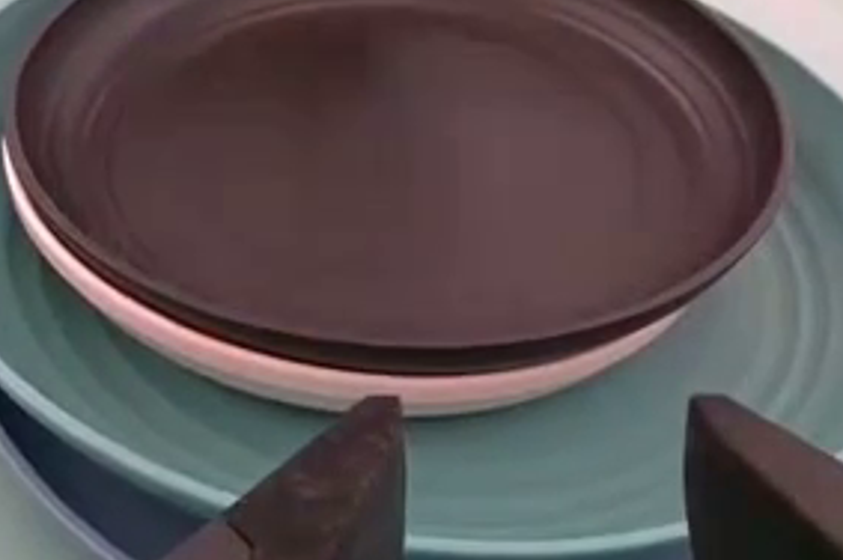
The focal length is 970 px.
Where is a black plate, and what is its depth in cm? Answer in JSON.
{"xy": [394, 129], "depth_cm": 27.5}
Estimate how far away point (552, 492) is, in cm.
21.5
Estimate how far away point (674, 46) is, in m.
0.29
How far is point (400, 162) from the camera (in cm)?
26.7
